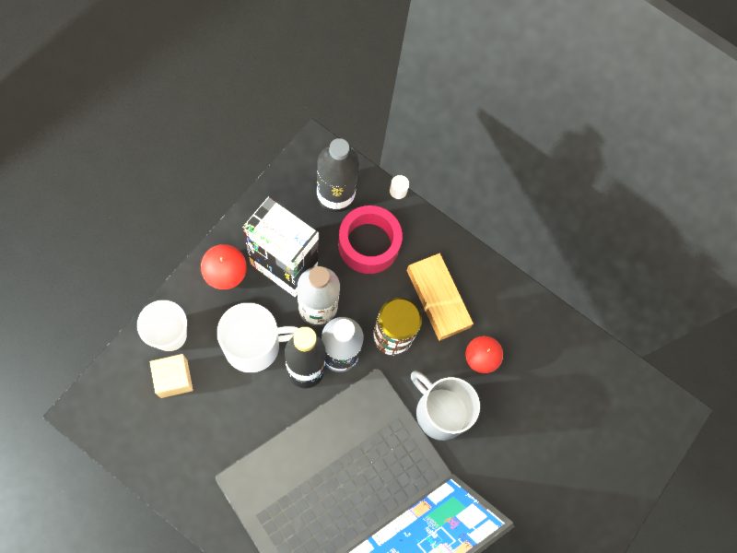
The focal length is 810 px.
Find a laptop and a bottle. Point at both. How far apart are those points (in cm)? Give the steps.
Laptop: pixel (357, 484), depth ≈ 125.4 cm
Bottle: pixel (337, 176), depth ≈ 127.1 cm
Gap in the image plane ≈ 47.8 cm
Depth gap = 127.1 − 125.4 = 1.7 cm
Total distance = √(gap in the image plane² + depth gap²) = √(47.8² + 1.7²) = 47.8 cm
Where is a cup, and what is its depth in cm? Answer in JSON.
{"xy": [163, 325], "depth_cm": 131.6}
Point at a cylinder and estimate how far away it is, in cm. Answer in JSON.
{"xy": [399, 187], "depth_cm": 138.7}
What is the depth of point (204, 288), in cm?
134.3
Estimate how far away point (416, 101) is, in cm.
183.0
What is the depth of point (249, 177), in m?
2.26
